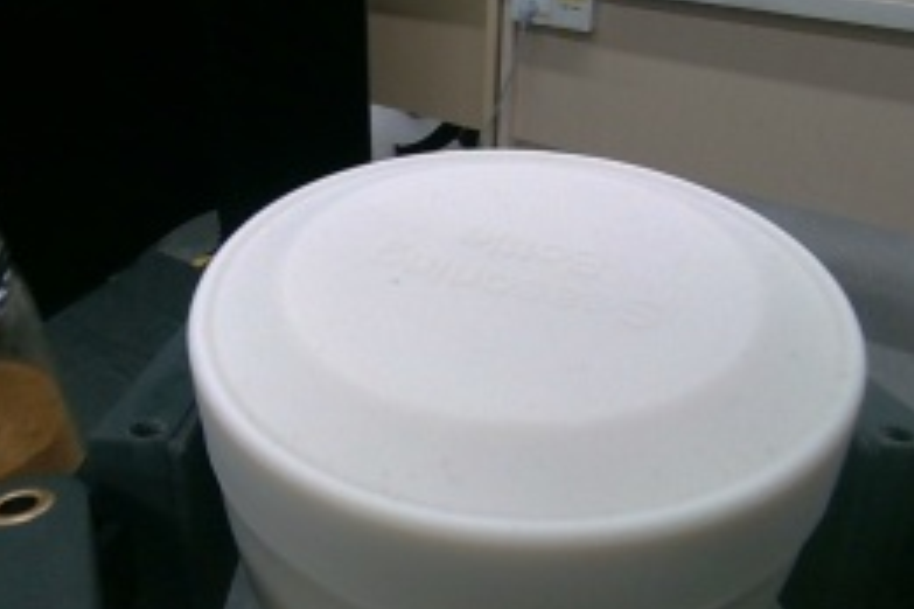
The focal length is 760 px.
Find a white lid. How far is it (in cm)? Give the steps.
Pixel: (530, 362)
Edge pixels: (197, 390), (859, 390)
Apparent size = 859 - 197 = 662 px
Actual size ≈ 5.5 cm
Depth = focal length * actual size / apparent size = 760 * 5.5 / 662 = 6.3 cm
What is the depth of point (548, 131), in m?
1.710
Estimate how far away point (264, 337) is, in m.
0.068
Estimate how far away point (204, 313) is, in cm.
7.2
